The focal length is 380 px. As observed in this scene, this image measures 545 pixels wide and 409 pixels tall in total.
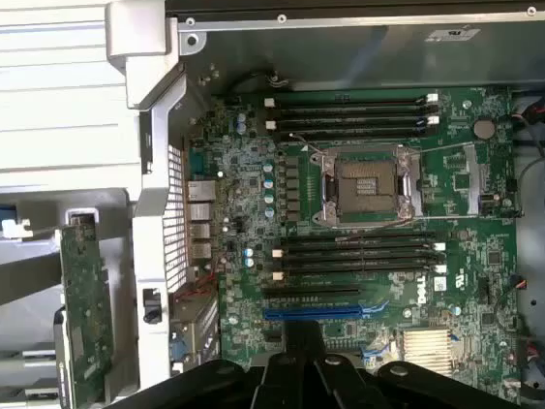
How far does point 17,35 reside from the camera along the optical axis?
38.4 centimetres

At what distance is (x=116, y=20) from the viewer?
21.3 centimetres

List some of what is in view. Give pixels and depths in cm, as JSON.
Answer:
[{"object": "CPU socket", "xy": [368, 186], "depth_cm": 35.7}, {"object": "taller green card", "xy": [83, 318], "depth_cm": 31.7}, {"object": "motherboard", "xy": [447, 220], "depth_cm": 35.7}]

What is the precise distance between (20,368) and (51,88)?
0.921 feet

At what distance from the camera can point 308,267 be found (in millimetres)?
356

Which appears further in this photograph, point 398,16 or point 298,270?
point 298,270

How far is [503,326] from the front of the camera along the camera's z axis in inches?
14.03

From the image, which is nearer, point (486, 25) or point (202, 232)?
point (486, 25)

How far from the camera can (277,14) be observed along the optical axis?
225 mm

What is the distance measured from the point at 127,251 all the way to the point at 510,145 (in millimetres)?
383

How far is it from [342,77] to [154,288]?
237 mm

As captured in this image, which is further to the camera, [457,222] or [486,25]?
[457,222]

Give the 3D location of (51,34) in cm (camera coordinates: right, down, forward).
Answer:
(-22.2, -17.1, 38.3)

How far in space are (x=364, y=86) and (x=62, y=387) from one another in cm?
36.4

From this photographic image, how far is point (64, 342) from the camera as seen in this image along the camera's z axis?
11.67 inches

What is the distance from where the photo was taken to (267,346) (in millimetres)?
358

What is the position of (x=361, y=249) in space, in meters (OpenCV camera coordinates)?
(0.083, 0.042, 0.356)

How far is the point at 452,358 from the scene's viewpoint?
357 mm
